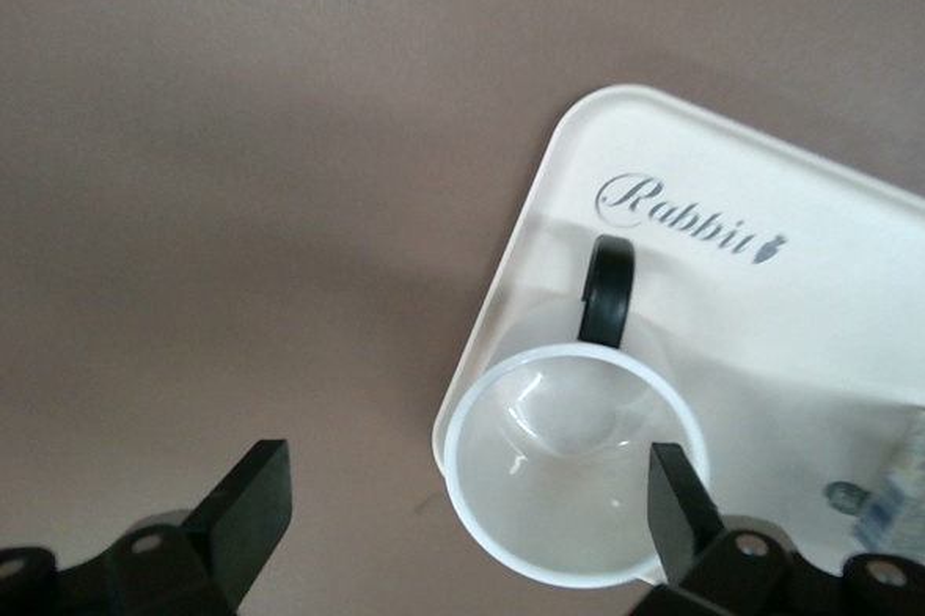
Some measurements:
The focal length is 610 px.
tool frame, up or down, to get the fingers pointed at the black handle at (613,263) Up
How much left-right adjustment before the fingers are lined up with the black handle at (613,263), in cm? Right 4.9 centimeters
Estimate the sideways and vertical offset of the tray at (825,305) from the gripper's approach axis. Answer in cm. Right 15.5 centimeters, then up 2.5 centimeters
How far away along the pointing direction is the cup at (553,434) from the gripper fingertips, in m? Around 0.138 meters
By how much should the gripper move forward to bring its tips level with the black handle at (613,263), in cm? Around 6.3 centimeters
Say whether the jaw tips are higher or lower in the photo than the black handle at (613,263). Lower
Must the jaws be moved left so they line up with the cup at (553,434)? Nope
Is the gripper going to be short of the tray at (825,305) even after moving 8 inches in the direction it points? Nope
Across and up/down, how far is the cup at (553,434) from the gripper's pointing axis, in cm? Right 3.3 centimeters, then down 4.5 centimeters
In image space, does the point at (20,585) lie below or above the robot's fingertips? Below
